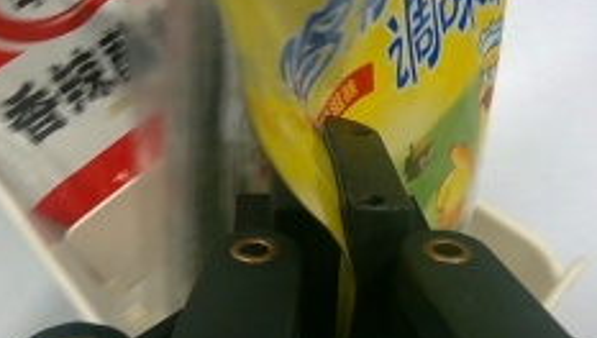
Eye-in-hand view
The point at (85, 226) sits 24.0 centimetres from the camera.
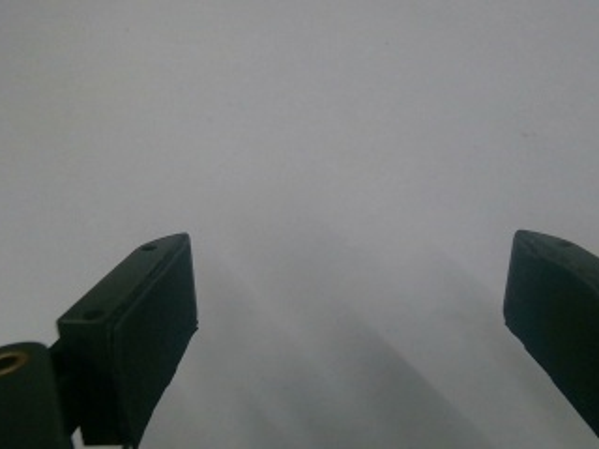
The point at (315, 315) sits 13.7 centimetres from the camera.
